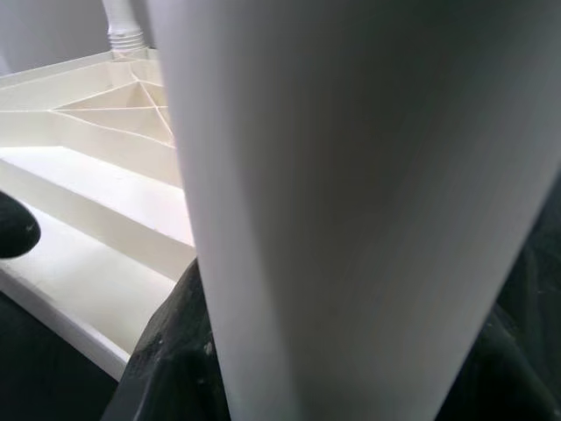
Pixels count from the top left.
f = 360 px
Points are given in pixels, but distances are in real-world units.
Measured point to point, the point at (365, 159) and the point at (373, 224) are 0.010 meters apart.
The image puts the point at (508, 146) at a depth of 0.045 meters.
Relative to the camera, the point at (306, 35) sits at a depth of 0.041 meters.
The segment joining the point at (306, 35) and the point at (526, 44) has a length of 0.025 meters.
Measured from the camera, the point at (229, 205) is 0.054 meters away.
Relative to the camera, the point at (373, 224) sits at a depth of 0.049 meters.
